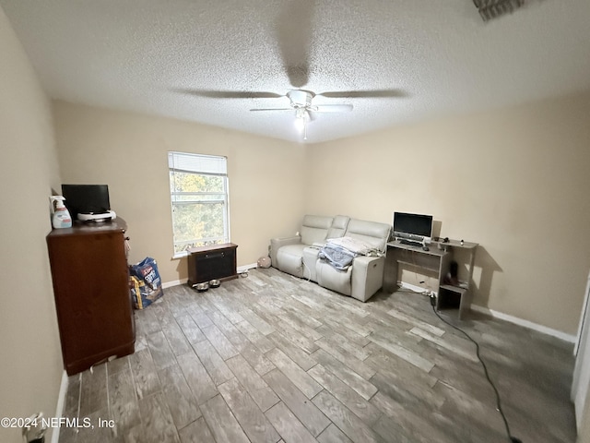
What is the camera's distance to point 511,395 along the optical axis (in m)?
1.68

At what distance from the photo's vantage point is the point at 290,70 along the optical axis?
1.85m

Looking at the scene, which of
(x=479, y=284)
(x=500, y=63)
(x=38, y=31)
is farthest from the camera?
(x=479, y=284)

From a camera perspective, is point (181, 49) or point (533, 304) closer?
point (181, 49)

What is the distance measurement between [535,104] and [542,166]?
2.16ft

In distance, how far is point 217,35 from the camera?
4.75ft

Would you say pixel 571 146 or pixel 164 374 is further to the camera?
pixel 571 146

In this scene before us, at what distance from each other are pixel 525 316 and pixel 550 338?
0.26m

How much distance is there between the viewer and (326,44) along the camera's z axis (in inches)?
59.7

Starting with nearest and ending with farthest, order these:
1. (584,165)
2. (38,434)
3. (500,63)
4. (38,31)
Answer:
1. (38,434)
2. (38,31)
3. (500,63)
4. (584,165)

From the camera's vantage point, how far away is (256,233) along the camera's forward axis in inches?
171

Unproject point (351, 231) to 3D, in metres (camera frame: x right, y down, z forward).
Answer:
(0.98, 0.17, 3.96)

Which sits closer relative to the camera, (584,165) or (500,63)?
(500,63)

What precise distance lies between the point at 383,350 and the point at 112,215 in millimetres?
2957

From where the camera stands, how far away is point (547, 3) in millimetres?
1146

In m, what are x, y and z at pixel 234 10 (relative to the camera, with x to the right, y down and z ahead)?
(-0.33, -1.15, 1.25)

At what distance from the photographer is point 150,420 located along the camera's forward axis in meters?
1.47

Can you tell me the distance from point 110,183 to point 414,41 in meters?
3.44

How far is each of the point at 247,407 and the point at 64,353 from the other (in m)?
1.52

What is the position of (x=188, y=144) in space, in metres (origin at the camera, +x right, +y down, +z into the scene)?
(-1.59, -1.15, 3.41)

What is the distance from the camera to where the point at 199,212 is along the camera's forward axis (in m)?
3.72

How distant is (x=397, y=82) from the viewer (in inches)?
80.2

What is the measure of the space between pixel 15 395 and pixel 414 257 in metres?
3.76
